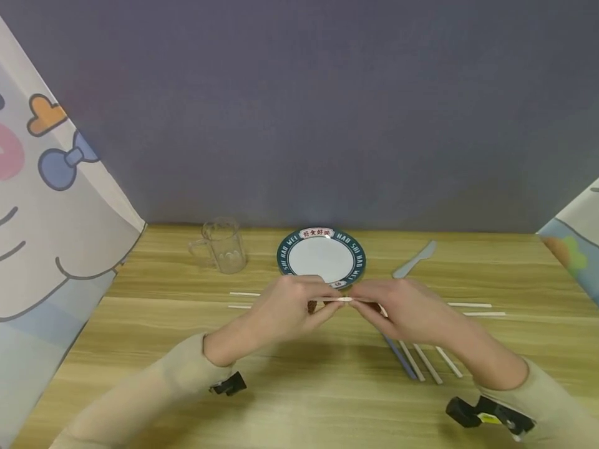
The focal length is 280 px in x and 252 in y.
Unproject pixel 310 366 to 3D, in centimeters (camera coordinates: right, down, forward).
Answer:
(1.8, 27.2, 48.8)

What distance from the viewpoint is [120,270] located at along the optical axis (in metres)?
0.62

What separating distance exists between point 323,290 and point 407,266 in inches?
14.06

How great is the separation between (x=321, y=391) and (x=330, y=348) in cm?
7.7

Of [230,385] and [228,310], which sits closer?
[230,385]

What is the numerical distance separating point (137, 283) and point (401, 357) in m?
0.56

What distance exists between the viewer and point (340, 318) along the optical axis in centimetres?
58.5

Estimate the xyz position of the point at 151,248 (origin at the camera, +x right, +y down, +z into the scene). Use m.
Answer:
(-0.366, 0.064, 0.674)

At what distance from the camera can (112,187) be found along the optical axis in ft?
1.92

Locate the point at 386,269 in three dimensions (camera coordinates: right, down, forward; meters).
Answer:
(0.193, 0.112, 0.643)

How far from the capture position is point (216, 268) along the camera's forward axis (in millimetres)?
627

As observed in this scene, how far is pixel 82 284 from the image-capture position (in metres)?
0.52

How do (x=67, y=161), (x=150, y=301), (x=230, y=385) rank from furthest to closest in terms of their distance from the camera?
(x=150, y=301) → (x=67, y=161) → (x=230, y=385)

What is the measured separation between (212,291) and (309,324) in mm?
303

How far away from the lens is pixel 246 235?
72.0cm

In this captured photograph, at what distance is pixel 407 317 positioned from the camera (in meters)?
0.34

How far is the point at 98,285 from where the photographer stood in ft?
1.87

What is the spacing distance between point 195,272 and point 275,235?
0.22 metres

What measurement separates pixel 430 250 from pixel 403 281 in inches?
14.56

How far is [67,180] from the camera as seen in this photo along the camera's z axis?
0.48m

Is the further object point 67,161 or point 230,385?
point 67,161

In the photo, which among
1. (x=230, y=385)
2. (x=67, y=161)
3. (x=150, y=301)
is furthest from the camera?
(x=150, y=301)
